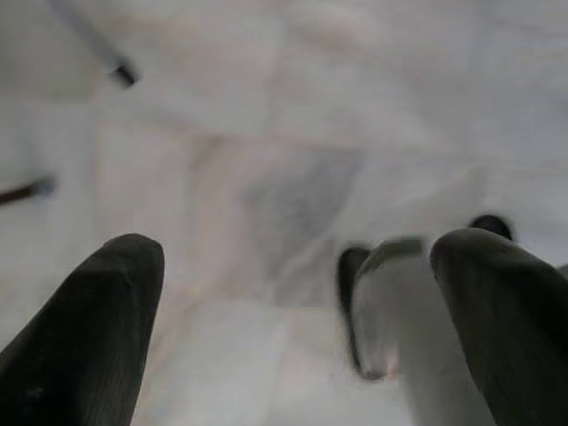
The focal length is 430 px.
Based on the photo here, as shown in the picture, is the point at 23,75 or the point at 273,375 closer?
the point at 273,375

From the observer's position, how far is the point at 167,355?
0.658 meters

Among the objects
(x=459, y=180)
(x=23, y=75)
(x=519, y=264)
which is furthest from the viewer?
(x=23, y=75)

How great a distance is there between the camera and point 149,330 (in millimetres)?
87

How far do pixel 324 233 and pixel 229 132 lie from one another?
0.671 feet

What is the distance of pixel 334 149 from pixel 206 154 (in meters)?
0.189

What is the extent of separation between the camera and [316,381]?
0.652m

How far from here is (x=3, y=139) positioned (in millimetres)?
832

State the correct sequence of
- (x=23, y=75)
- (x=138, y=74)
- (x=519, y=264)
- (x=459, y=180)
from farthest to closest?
(x=23, y=75) → (x=138, y=74) → (x=459, y=180) → (x=519, y=264)

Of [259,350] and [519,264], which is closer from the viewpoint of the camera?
[519,264]

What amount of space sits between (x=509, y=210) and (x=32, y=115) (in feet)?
2.816

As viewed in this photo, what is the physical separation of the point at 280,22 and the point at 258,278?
1.222 feet

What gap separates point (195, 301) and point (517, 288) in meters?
0.615

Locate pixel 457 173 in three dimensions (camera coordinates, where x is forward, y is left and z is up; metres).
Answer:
(0.602, -0.243, 0.054)

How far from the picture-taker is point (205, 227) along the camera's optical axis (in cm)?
63.8

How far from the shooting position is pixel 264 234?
0.636 m

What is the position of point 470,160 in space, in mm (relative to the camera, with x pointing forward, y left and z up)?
(601, -260, 73)

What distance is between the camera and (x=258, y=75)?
2.005ft

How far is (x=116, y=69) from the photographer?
720mm

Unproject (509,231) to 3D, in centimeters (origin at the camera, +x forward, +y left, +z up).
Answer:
(61.6, -32.2, -2.7)

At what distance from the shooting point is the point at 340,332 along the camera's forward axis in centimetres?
64.4

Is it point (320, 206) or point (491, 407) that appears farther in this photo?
point (320, 206)

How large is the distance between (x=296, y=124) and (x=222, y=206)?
0.526 ft
